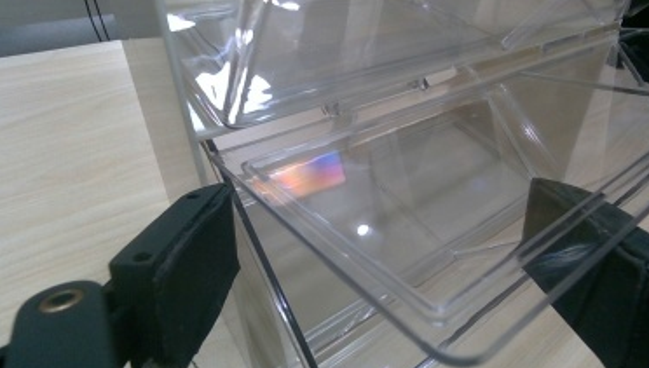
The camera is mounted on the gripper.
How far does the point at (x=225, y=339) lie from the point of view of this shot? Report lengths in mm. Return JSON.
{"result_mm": 196}
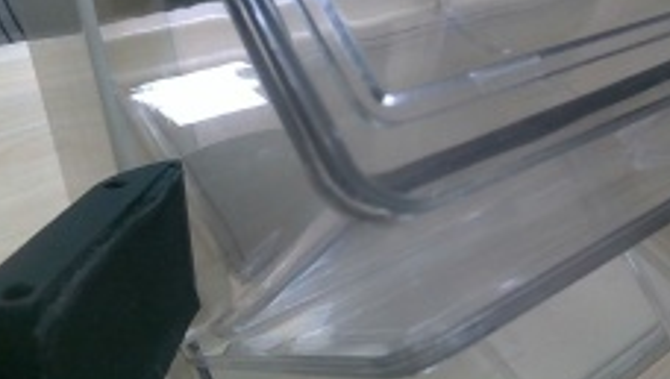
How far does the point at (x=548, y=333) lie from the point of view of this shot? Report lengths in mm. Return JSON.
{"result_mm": 283}
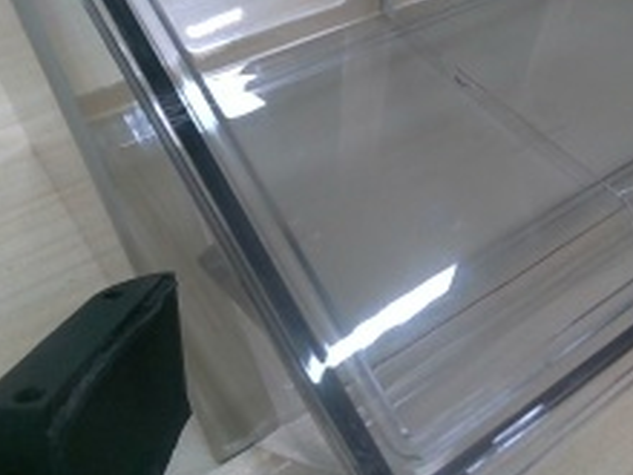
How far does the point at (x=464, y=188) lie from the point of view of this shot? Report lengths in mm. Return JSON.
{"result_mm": 190}
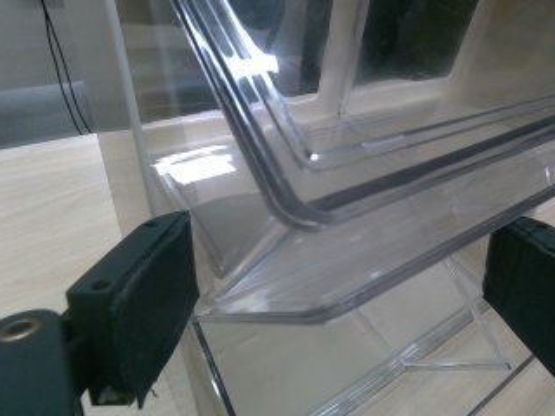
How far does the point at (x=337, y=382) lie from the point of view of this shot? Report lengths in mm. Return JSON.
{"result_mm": 237}
